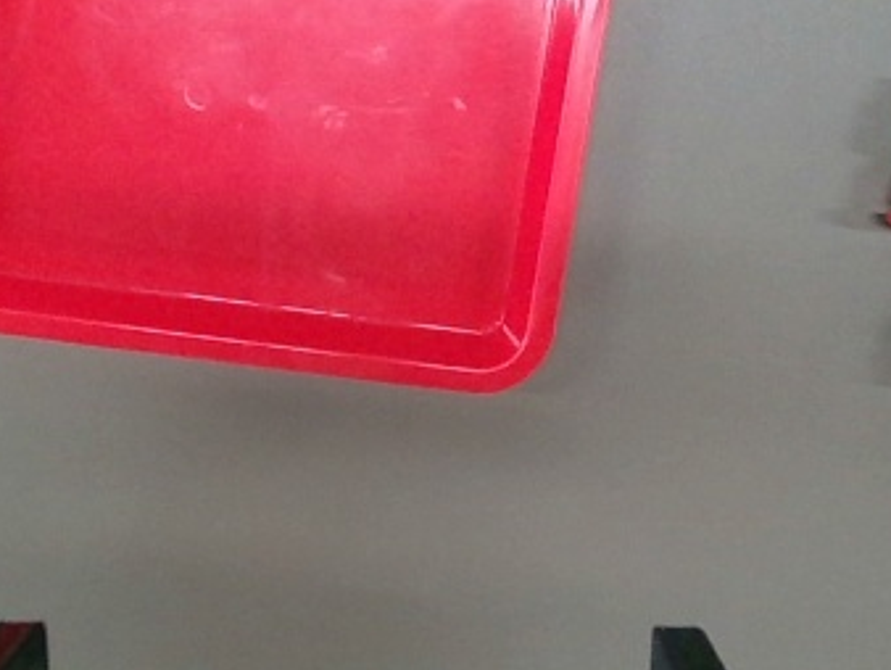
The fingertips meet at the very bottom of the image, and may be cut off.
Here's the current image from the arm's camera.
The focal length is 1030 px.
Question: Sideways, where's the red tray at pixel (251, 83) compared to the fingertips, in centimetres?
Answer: left by 7.5 centimetres

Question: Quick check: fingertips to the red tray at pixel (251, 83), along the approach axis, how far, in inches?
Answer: 14.6 inches

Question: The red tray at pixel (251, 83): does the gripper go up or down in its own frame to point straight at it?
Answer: up

